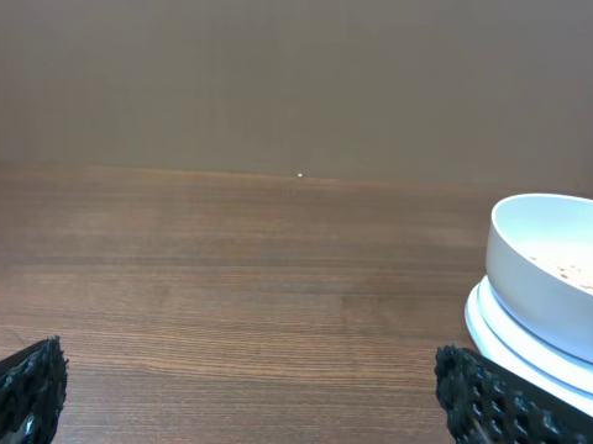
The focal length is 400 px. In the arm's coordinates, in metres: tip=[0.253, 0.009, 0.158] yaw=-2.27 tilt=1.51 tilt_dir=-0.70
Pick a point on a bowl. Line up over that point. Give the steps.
Bowl: pixel (552, 228)
Where the gripper would land: below the picture
Offset right in the picture ≈ 0.269 m
Offset up in the picture ≈ 0.249 m
Picture right, in the arm's axes = (cos(yaw), sin(yaw)) = (cos(-2.27), sin(-2.27)) = (-0.644, -0.765)
Picture up, in the arm's axes = (-sin(yaw), cos(yaw)) = (0.765, -0.644)
Move = offset right × picture right + offset up × picture up = 0.269 × (-0.644, -0.765) + 0.249 × (0.765, -0.644) = (0.017, -0.366) m
New position = tip + move = (0.253, 0.009) + (0.017, -0.366) = (0.270, -0.357) m
Length of the move = √(0.017² + (-0.366)²) = 0.366 m
Lined up already (within 0.02 m)? 0.366 ≥ 0.02, so no
